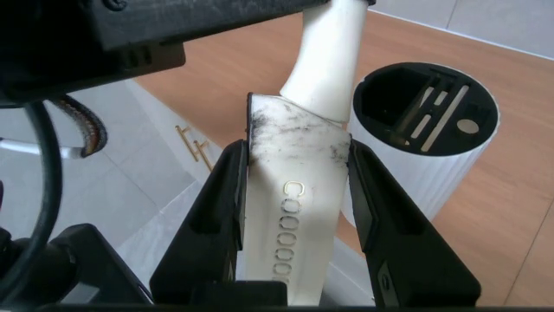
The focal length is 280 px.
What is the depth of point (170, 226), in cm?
137.3
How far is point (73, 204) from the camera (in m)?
1.035
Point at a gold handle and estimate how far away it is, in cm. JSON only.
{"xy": [202, 146], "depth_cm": 68.1}
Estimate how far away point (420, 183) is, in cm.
29.2
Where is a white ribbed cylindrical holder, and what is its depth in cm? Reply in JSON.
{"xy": [429, 172], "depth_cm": 27.9}
